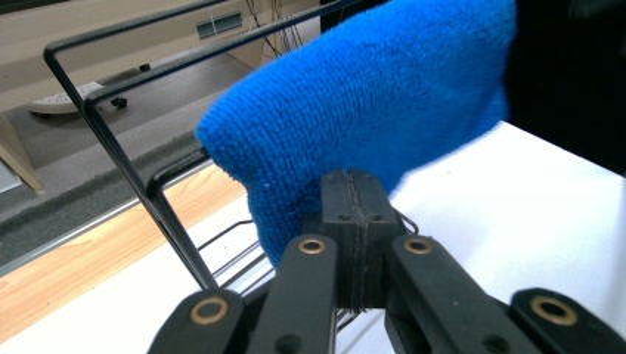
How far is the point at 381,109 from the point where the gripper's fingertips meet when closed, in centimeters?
3.5

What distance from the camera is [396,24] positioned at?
4.60 inches

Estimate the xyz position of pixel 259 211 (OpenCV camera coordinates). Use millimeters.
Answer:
(-16, 10, 92)

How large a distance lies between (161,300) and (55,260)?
0.514 ft

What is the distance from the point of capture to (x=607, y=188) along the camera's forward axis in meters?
0.429

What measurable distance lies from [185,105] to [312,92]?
5.380 ft

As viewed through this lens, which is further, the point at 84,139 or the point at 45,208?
the point at 84,139

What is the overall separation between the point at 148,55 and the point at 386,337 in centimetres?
131.0

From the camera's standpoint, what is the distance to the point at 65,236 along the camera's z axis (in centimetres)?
107.2

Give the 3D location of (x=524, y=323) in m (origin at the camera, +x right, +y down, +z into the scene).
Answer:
(0.035, 0.024, 0.052)

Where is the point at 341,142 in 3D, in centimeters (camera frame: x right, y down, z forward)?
(0.9, -1.1, 9.7)

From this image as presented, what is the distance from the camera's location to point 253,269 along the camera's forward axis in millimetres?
346

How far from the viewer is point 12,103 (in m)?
1.021

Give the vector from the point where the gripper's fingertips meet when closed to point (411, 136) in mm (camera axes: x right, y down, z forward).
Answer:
(29, -24, 13)

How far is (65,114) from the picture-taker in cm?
151.7

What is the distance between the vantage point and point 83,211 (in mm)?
1144

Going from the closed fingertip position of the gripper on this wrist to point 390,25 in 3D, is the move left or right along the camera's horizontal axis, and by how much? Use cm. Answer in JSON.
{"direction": "right", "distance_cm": 1.9}

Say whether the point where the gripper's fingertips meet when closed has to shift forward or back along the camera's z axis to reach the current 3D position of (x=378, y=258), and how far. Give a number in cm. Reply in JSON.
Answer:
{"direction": "back", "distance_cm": 3.5}

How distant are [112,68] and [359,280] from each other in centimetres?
138.0

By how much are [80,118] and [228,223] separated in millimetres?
1527

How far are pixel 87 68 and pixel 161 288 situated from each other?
1.116 metres

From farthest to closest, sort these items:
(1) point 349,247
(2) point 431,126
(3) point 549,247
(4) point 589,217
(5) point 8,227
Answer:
(5) point 8,227 → (4) point 589,217 → (3) point 549,247 → (2) point 431,126 → (1) point 349,247

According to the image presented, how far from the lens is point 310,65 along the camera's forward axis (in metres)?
0.104

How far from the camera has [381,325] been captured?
308 mm

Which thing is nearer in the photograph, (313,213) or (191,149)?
(313,213)

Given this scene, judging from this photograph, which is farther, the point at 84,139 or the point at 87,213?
the point at 84,139

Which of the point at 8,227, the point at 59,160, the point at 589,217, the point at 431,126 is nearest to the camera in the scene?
the point at 431,126
